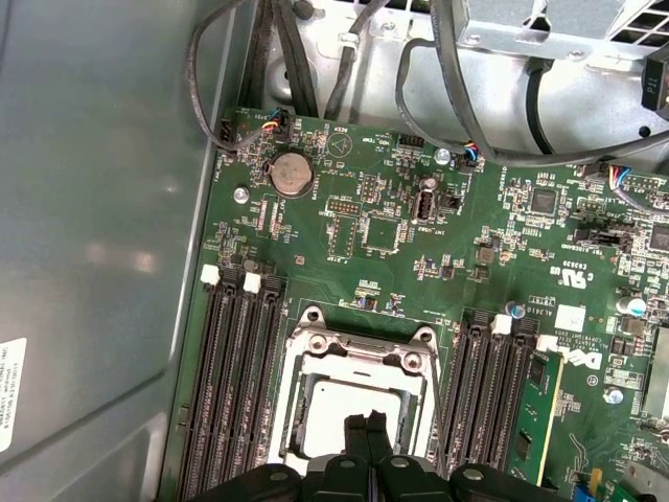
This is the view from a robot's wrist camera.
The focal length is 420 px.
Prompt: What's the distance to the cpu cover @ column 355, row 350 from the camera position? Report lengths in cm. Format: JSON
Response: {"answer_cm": 19.8}

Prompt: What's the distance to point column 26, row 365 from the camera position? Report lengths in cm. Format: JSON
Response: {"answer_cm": 11.1}

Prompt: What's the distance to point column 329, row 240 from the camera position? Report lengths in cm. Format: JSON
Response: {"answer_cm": 20.5}

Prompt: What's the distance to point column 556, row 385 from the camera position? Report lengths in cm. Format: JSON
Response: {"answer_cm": 16.6}

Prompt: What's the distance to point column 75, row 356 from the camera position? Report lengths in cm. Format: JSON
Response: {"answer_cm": 13.0}

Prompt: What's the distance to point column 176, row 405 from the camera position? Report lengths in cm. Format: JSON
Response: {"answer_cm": 21.0}

